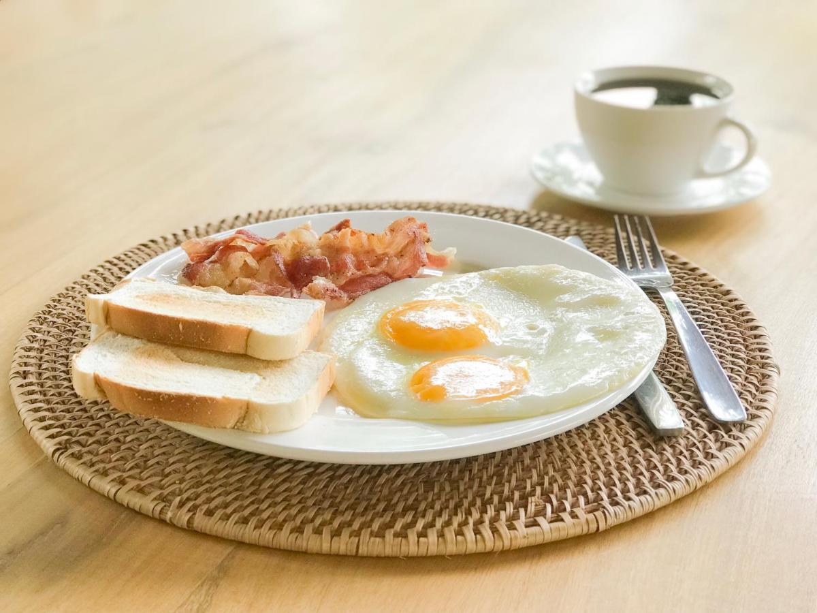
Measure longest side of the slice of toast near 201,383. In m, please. 0.112 m
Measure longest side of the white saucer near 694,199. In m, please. 0.162 m
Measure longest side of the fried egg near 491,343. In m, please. 0.169 m
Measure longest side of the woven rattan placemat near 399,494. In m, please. 0.331 m
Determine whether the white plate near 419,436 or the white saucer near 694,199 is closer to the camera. the white plate
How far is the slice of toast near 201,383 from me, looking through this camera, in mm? 604 mm
